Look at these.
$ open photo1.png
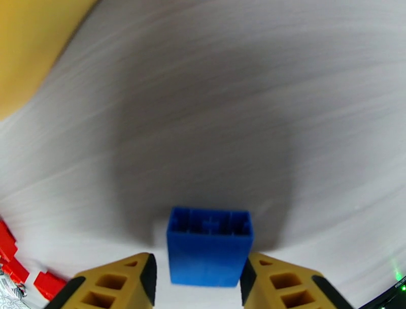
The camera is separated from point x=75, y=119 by 7cm.
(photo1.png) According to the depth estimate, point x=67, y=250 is 11cm from the camera.
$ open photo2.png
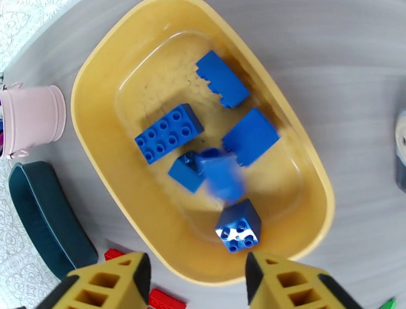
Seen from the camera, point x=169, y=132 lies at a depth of 19cm.
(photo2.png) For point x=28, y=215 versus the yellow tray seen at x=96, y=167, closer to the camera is the yellow tray seen at x=96, y=167.
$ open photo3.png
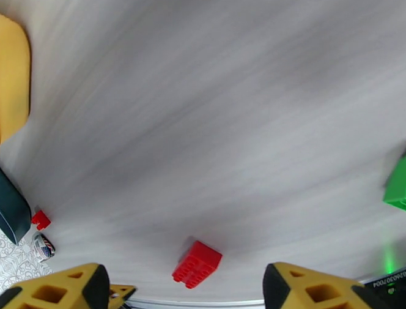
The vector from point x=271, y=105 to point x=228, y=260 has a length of 17cm.
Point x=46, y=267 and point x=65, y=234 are 48cm apart.
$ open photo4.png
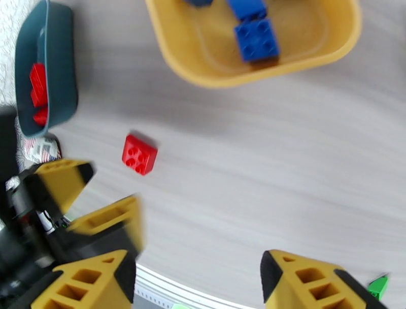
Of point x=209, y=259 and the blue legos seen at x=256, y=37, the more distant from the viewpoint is point x=209, y=259.
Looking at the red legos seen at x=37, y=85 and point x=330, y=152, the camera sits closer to point x=330, y=152.
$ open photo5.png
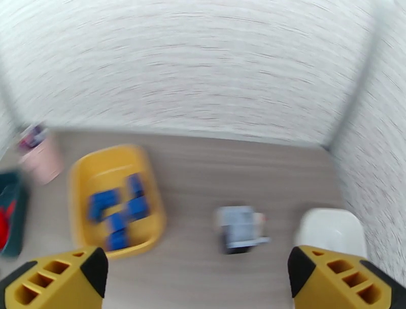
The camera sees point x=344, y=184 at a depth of 54cm.
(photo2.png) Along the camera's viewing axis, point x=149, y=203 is 21cm out.
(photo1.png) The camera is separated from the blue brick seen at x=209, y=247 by 7cm.
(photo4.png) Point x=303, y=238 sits 22cm from the camera.
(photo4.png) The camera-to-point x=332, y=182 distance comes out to 19cm.
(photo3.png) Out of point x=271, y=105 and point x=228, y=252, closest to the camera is point x=271, y=105.
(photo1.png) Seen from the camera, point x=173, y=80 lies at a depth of 6cm.
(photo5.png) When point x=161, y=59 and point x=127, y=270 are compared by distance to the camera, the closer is point x=127, y=270.
